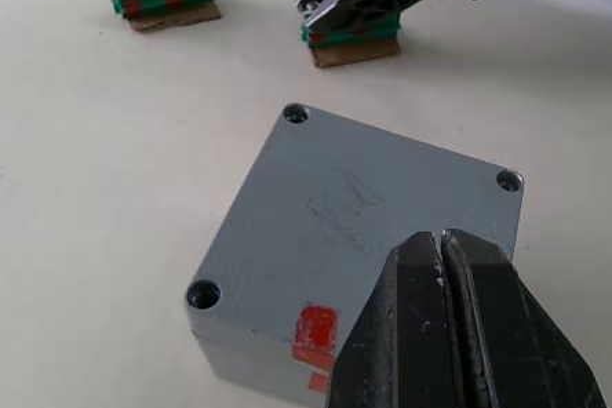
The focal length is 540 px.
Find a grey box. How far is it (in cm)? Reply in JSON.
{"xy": [338, 188], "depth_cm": 15.3}
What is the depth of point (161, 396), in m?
0.165
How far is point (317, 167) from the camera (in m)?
0.155
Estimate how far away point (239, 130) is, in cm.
22.7
